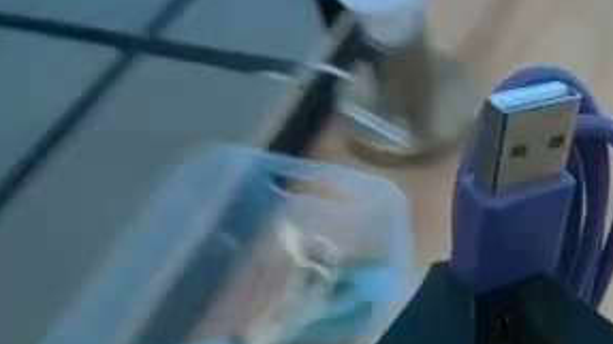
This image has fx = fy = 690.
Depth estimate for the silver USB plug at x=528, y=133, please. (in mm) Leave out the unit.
85
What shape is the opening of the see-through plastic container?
It is roughly rectangular with rounded corners.
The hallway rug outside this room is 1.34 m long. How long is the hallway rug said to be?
1.34 m
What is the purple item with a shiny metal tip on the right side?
It is a USB cable with its connector showing.
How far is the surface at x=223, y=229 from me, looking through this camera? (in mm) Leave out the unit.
426
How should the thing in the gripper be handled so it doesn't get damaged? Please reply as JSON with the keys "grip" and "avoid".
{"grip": "hold it gently by the plastic housing", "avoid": "bending the metal end or pulling hard on the cord"}
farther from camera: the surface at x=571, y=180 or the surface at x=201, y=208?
surface at x=201, y=208
